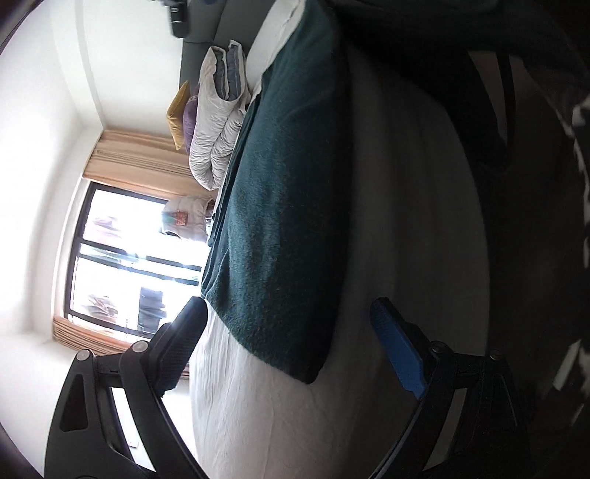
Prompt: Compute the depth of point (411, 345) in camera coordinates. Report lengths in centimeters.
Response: The depth is 7.9 centimeters.

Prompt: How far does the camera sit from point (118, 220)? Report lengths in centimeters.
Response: Somewhere near 272.7 centimeters.

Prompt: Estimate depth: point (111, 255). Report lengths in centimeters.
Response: I'd estimate 246.5 centimeters.

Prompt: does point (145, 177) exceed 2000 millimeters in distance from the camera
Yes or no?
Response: Yes

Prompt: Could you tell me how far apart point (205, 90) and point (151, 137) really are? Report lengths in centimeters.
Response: Just about 249.0 centimeters.

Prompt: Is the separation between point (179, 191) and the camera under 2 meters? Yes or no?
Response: No

